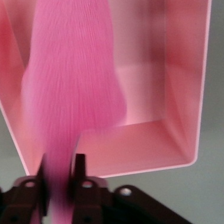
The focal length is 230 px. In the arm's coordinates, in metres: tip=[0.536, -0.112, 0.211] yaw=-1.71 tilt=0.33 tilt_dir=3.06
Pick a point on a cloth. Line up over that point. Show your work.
Cloth: pixel (71, 78)
Where the gripper would land: (66, 168)
Gap right in the picture ≈ 0.005 m
Gap up in the picture ≈ 0.056 m
Picture right, in the arm's axes = (cos(yaw), sin(yaw)) = (cos(-1.71), sin(-1.71)) = (-0.139, -0.990)
Picture up, in the arm's axes = (-sin(yaw), cos(yaw)) = (0.990, -0.139)
Move = gap right * picture right + gap up * picture up = 0.005 * (-0.139, -0.990) + 0.056 * (0.990, -0.139) = (0.055, -0.013) m
Target = tip + move = (0.536, -0.112) + (0.055, -0.013) = (0.591, -0.125) m
Distance to move = sqrt(0.055^2 + (-0.013)^2) = 0.057 m
Lined up before moving (within 0.02 m)? 0.057 >= 0.02, so no
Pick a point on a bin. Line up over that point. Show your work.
Bin: pixel (190, 59)
Where the gripper would land: (66, 168)
Gap right in the picture ≈ 0.150 m
Gap up in the picture ≈ 0.030 m
Picture right, in the arm's axes = (cos(yaw), sin(yaw)) = (cos(-1.71), sin(-1.71)) = (-0.139, -0.990)
Picture up, in the arm's axes = (-sin(yaw), cos(yaw)) = (0.990, -0.139)
Move = gap right * picture right + gap up * picture up = 0.150 * (-0.139, -0.990) + 0.030 * (0.990, -0.139) = (0.009, -0.153) m
Target = tip + move = (0.536, -0.112) + (0.009, -0.153) = (0.545, -0.265) m
Distance to move = sqrt(0.009^2 + (-0.153)^2) = 0.153 m
Lined up before moving (within 0.02 m)? 0.153 >= 0.02, so no
